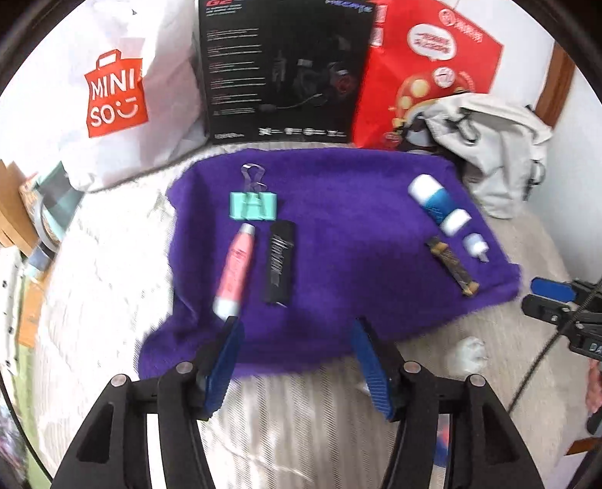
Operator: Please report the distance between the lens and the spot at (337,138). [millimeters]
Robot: 336 millimetres
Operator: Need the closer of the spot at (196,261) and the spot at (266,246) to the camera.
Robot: The spot at (196,261)
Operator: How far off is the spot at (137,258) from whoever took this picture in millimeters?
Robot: 202 millimetres
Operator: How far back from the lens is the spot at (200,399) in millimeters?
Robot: 60 millimetres
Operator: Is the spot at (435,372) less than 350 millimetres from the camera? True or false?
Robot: True
